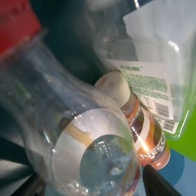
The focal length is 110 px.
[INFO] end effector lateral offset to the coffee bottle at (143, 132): Right: 50 millimeters
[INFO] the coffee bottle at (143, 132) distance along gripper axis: 24 millimeters
